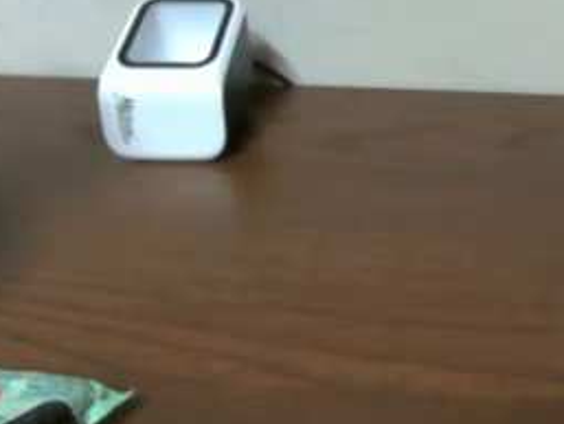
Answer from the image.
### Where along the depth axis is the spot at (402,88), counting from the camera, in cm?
60.4 cm.

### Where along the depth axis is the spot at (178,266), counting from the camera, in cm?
42.2 cm.

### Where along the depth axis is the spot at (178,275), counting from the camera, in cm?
41.3 cm.

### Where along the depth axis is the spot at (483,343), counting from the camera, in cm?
33.4 cm.

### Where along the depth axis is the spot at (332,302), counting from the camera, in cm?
37.6 cm.

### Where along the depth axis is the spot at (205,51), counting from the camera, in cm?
52.1 cm.

